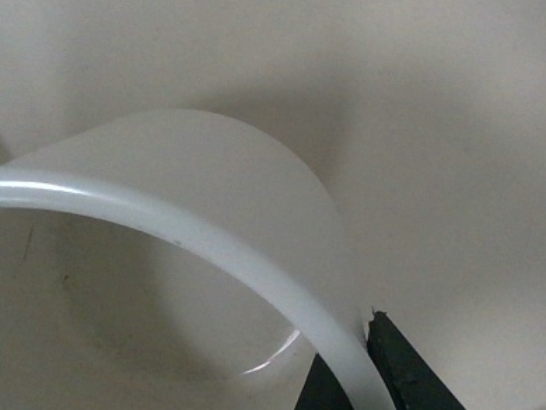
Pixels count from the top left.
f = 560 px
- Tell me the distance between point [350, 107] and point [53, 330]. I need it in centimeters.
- Just about 11.2 centimeters.
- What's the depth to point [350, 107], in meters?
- Roughly 0.176 meters.
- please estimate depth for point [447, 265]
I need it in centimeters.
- Close to 18.9 centimeters.
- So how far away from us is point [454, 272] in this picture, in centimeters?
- Point [454, 272] sits about 19.0 centimeters away.
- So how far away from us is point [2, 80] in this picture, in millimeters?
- It's 168 millimeters away.
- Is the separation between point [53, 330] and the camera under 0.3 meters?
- Yep.
